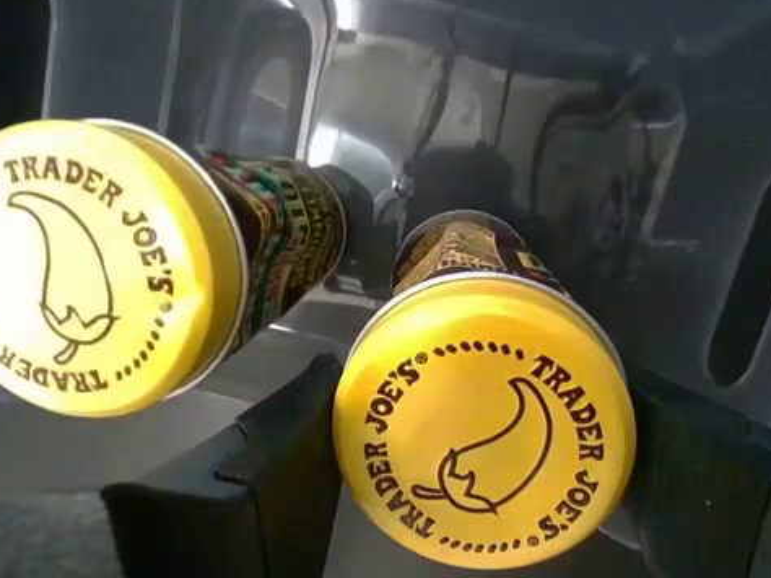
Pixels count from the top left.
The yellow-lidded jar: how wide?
Maybe 4.7 centimetres.
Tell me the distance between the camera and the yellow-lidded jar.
Looks like 7.9 centimetres.
